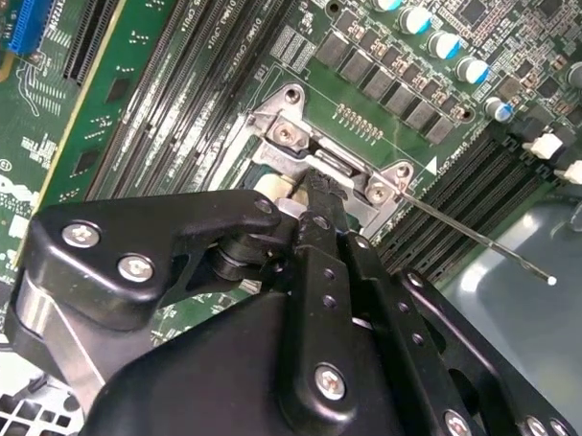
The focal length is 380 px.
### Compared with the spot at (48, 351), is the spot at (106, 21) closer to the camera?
no

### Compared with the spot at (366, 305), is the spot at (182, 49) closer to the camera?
no

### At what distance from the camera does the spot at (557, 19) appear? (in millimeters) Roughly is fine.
132 mm

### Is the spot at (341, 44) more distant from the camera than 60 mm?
yes

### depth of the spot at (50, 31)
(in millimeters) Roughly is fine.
129 mm

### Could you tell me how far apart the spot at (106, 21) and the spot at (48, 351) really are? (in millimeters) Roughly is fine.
104 mm

